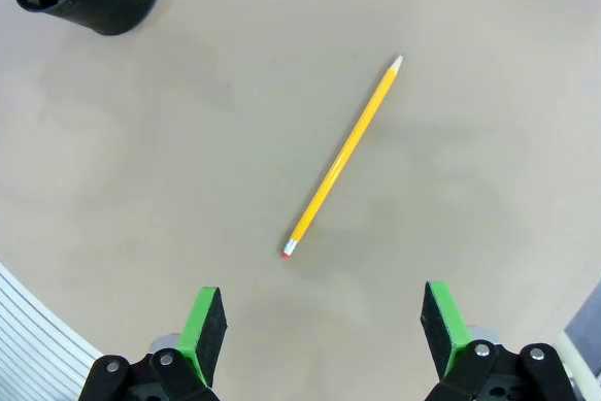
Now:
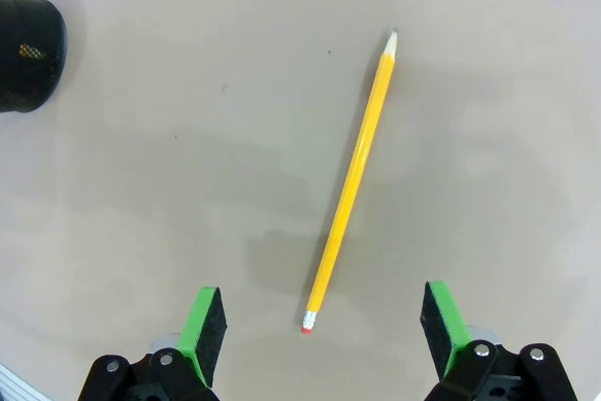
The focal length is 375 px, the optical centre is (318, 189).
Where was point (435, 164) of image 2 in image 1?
[407, 152]
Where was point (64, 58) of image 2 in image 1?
[154, 3]
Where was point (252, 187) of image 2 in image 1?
[274, 136]
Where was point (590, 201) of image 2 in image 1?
[519, 212]
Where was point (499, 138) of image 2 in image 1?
[457, 146]
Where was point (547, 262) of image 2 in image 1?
[478, 250]
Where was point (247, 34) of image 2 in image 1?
[301, 30]
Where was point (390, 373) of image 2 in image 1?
[339, 312]
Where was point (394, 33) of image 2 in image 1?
[400, 56]
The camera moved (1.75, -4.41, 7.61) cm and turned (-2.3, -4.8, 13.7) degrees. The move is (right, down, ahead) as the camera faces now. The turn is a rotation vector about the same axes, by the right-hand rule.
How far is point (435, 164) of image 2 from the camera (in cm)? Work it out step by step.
Same point in image 1: (407, 152)
Lens distortion: small
Without the rotation = (407, 152) rotated by (2.3, 4.8, -13.7) degrees = (428, 111)
Shift in y = 111 − 164 = -53 px
Pixels from centre = 111 − 189 = -78 px
Depth = (focal length × move down − pixels from centre × move ahead) / shift = (375 × (-4.41) − (-78) × 7.61) / (-53) = (-1653.75 − (-593.58)) / (-53) = -1060.17 / (-53) = 20.0 cm
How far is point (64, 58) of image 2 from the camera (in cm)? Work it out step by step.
Same point in image 1: (154, 3)
Lens distortion: too large to triangulate
Depth ≈ 19.5 cm
